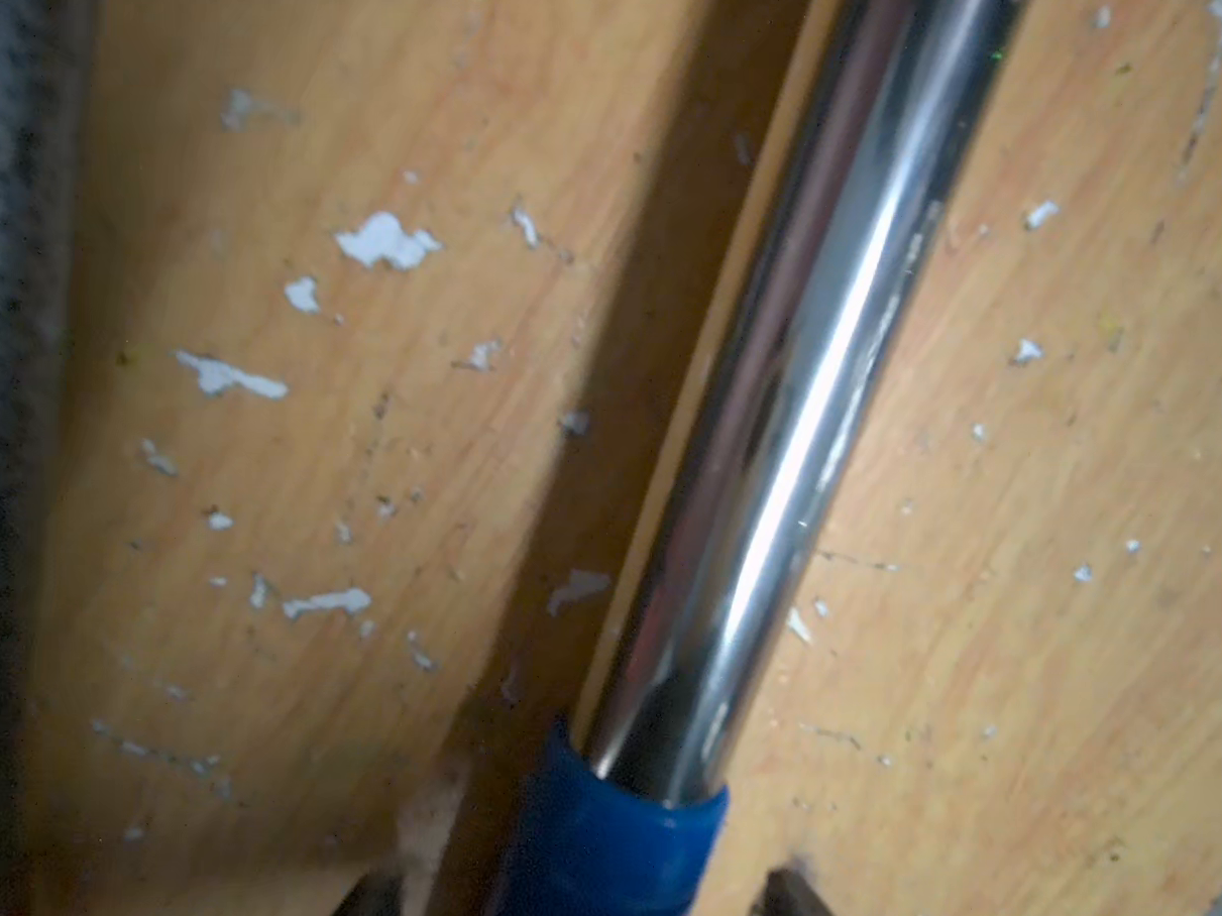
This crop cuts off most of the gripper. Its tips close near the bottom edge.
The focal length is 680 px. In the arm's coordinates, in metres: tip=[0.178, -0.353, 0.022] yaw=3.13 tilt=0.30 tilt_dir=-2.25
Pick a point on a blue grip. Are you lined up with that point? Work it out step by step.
Blue grip: at (601, 904)
Where the gripper would land: (542, 835)
Error right in the image ≈ 0.003 m
Error up in the image ≈ 0.010 m, after correcting for the viewing angle (in raw pixels, the point is below the landing spot)
Image right, in the arm's axes = (cos(yaw), sin(yaw)) = (cos(3.13), sin(3.13)) = (-1.000, 0.012)
Image up, in the arm's axes = (-sin(yaw), cos(yaw)) = (-0.012, -1.000)
Move = error right × image right + error up × image up = 0.003 × (-1.000, 0.012) + 0.010 × (-0.012, -1.000) = (-0.003, -0.010) m
Target = tip + move = (0.178, -0.353) + (-0.003, -0.010) = (0.175, -0.363) m
Length of the move = √((-0.003)² + (-0.010)²) = 0.010 m
Lined up (within 0.02 m)? 0.010 < 0.02, so yes
